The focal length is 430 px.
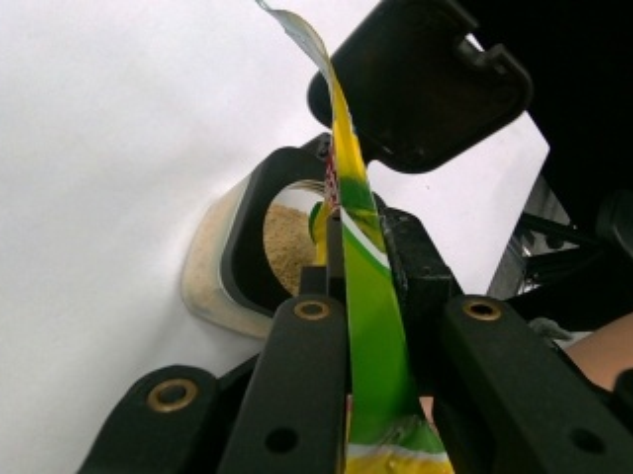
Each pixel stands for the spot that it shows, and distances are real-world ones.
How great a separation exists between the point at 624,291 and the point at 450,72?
0.37 meters

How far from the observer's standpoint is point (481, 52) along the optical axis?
15.5cm

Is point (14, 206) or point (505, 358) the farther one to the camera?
point (14, 206)

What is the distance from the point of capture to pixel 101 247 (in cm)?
21.8

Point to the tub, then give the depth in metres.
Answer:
[240,261], 0.170 metres

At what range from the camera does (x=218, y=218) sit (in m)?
0.22

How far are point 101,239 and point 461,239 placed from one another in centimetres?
27.4

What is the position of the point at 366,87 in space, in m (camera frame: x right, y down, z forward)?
(0.020, -0.060, 0.173)

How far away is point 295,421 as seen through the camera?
0.171ft

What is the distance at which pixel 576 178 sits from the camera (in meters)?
1.31

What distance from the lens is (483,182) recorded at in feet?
1.30

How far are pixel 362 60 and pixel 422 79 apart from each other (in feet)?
0.08

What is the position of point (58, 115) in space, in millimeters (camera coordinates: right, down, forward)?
(-131, -62, 219)

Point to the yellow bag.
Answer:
[372, 326]

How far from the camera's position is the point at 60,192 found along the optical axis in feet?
0.70

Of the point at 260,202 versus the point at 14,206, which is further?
the point at 14,206

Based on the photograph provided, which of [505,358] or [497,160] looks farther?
[497,160]

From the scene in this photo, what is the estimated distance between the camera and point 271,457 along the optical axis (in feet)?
0.15

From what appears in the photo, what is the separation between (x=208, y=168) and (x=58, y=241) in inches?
3.48
